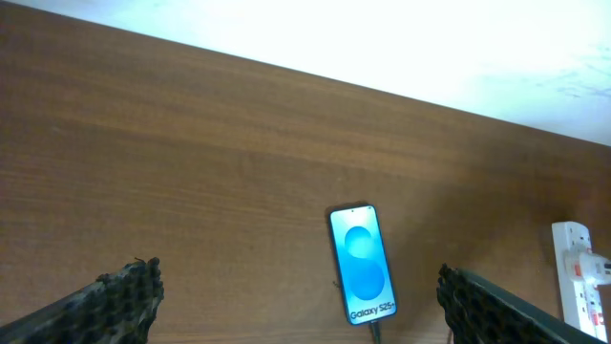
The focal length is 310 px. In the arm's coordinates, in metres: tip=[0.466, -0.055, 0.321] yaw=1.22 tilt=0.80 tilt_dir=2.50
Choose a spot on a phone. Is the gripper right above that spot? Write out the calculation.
Phone: at (368, 291)
Going straight down, the gripper lands at: (233, 271)
Error right in the picture ≈ 0.186 m
Error up in the picture ≈ -0.027 m
Picture right, in the arm's axes = (cos(yaw), sin(yaw)) = (cos(1.22), sin(1.22)) = (0.344, 0.939)
Picture up, in the arm's axes = (-sin(yaw), cos(yaw)) = (-0.939, 0.344)
Move = error right × picture right + error up × picture up = 0.186 × (0.344, 0.939) + (-0.027) × (-0.939, 0.344) = (0.089, 0.165) m
Target = tip + move = (0.466, -0.055) + (0.089, 0.165) = (0.555, 0.110) m
Distance to move = √(0.089² + 0.165²) = 0.187 m
Lined up (within 0.02 m)? 0.187 ≥ 0.02, so no
